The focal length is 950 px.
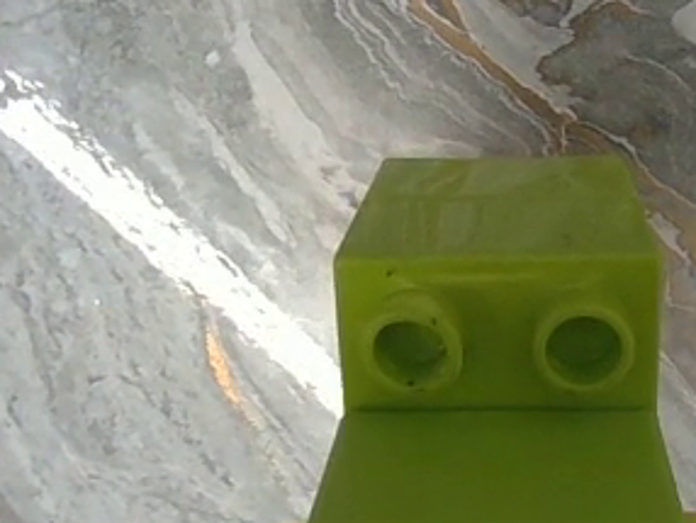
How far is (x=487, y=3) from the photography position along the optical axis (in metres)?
0.154

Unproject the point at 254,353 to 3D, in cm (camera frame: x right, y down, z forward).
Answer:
(-1.7, 1.7, 18.4)

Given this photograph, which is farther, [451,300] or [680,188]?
[680,188]

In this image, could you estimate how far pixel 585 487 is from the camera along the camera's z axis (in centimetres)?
7.9

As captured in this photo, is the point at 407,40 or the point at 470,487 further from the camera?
the point at 407,40

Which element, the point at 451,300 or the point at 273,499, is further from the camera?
the point at 273,499

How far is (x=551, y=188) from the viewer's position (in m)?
0.107

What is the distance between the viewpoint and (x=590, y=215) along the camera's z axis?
9.7 cm

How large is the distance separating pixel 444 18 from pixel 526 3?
0.046ft

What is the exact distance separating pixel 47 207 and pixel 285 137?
4.6cm

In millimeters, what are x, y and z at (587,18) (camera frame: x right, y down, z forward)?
(39, -40, 152)

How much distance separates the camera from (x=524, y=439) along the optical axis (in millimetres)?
86

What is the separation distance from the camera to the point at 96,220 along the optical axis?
18.0cm

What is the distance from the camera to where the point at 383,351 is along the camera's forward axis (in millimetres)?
91

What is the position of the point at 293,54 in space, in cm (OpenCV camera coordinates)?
(-0.9, -3.5, 16.3)

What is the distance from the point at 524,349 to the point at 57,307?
121mm

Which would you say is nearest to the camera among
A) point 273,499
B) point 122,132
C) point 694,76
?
point 694,76

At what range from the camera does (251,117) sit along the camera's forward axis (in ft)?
0.551

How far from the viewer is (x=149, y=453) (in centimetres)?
19.6

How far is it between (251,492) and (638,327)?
12.4 centimetres

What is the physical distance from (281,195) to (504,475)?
0.323 ft

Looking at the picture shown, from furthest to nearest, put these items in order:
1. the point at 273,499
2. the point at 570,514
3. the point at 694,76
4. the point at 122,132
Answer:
the point at 273,499 > the point at 122,132 > the point at 694,76 > the point at 570,514

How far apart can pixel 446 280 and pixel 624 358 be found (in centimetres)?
1.8
